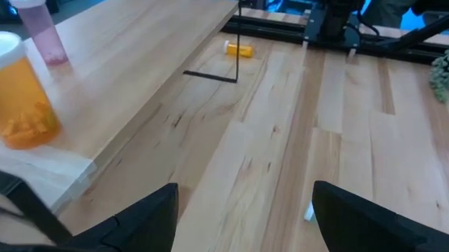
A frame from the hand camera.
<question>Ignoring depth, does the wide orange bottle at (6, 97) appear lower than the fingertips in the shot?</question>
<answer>No.</answer>
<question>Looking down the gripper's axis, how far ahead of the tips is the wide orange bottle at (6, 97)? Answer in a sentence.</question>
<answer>The wide orange bottle at (6, 97) lies ahead of the gripper tips, along the gripper axis, by 2.4in.</answer>
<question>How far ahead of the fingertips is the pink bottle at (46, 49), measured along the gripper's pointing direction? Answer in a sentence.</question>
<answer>The along-axis distance from the fingertips to the pink bottle at (46, 49) works out to 6.9in.</answer>
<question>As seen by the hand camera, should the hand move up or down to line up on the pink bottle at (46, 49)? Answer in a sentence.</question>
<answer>In this camera frame, the fingers aim at the pink bottle at (46, 49) once they move up.</answer>
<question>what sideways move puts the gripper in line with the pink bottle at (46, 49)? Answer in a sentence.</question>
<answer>Relative to the jaws, the side-to-side position of the pink bottle at (46, 49) is 7.2in left.</answer>
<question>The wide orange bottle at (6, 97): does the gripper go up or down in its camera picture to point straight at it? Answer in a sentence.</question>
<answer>Judging by the wrist camera, the tool tip reaches alignment with the wide orange bottle at (6, 97) by moving up.</answer>
